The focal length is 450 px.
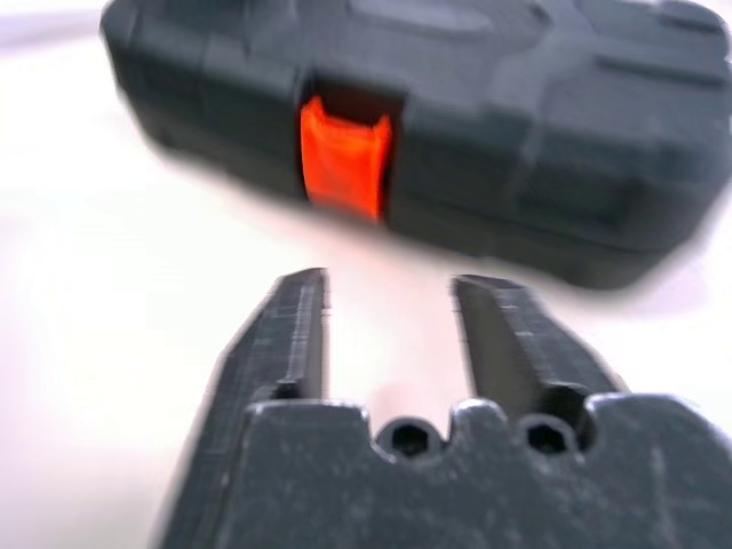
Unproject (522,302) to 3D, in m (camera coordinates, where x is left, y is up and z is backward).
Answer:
(-0.029, -0.006, -0.078)

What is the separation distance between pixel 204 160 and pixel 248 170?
3.2 cm

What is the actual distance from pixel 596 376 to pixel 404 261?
0.114 meters

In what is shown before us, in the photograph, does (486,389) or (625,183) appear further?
(625,183)

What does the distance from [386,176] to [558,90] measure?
0.062m

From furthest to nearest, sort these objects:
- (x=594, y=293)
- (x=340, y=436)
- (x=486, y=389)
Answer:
(x=594, y=293) > (x=486, y=389) > (x=340, y=436)

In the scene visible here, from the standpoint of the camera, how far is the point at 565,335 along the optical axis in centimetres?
7.0

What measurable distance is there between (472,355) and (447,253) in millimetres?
89

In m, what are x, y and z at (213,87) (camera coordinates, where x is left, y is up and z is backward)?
(0.055, 0.068, -0.167)

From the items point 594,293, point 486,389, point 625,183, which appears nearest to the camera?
point 486,389

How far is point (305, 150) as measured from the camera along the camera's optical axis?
0.161 metres

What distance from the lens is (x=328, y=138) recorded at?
15.1 cm

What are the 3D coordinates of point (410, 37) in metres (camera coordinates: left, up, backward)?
(-0.018, 0.084, -0.161)

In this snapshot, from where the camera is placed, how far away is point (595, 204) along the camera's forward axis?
5.58 inches

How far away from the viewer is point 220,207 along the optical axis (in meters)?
0.195

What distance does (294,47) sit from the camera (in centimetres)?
15.9

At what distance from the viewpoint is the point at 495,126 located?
0.138m

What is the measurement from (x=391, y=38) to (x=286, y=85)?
43 millimetres

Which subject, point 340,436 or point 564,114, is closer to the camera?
point 340,436

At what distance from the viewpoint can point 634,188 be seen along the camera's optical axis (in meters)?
0.135

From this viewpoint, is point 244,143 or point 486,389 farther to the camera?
point 244,143

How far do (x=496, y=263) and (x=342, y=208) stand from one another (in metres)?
0.068

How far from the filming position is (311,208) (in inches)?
7.64
